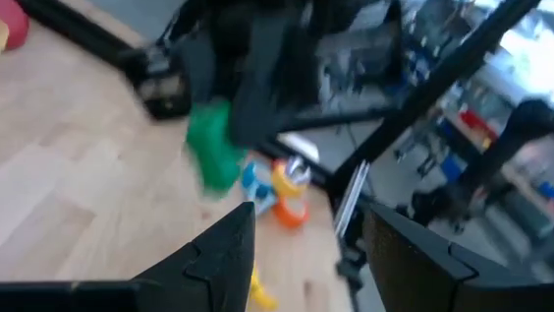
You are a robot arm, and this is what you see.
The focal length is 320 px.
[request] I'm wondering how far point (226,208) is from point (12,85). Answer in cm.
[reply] Close to 30.3 cm.
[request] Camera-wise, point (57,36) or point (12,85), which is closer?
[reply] I'd say point (12,85).
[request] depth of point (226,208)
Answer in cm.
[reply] I'd estimate 46.1 cm.
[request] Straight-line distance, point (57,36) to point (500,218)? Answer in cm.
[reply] Just about 433.6 cm.
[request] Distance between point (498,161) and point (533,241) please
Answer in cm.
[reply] It's about 336.0 cm.
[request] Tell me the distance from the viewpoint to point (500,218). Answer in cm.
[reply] Close to 359.4 cm.
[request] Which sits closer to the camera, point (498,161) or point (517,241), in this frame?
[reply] Point (498,161) is nearer.
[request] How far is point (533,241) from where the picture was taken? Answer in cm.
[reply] 314.5 cm, roughly.
